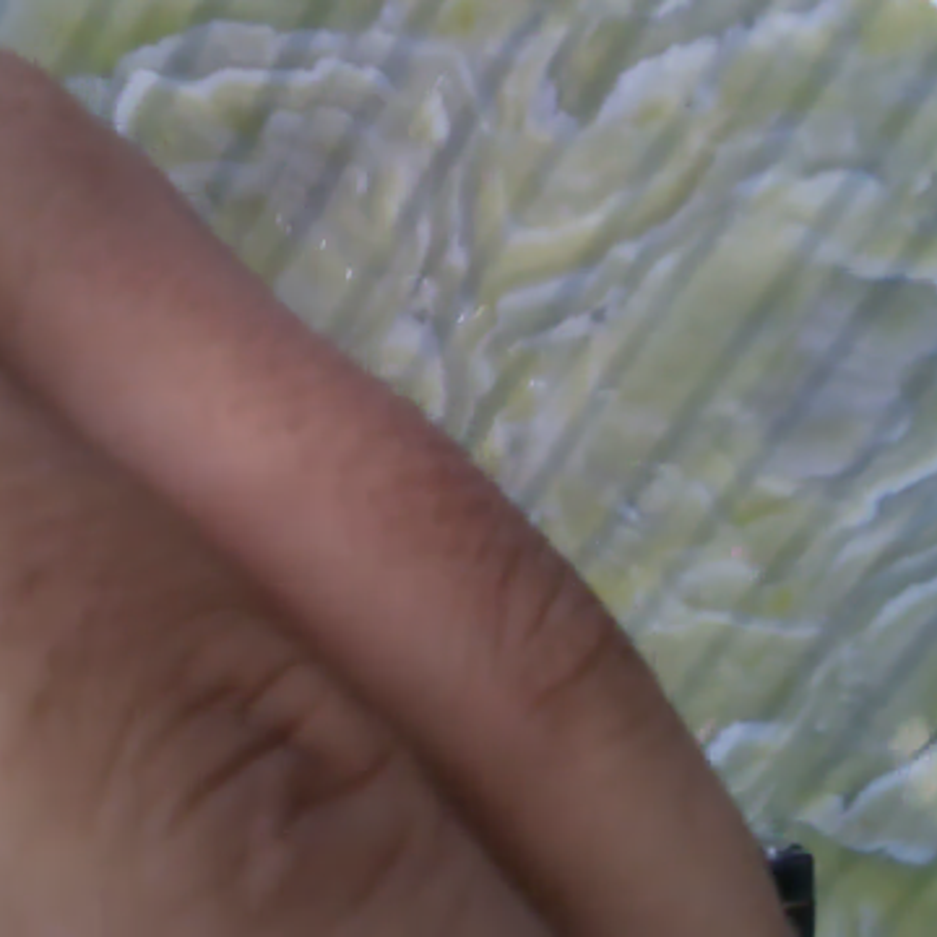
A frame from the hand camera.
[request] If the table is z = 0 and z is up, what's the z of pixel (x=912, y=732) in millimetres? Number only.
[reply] 0
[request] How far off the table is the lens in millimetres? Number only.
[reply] 540
